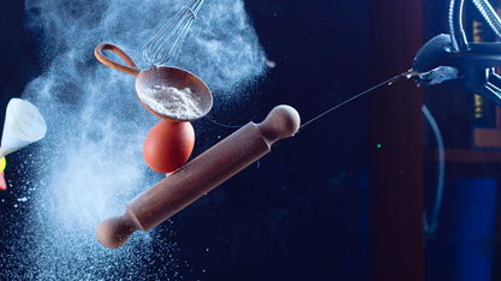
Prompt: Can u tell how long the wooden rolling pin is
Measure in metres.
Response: 0.21m

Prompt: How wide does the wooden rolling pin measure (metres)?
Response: 0.03m

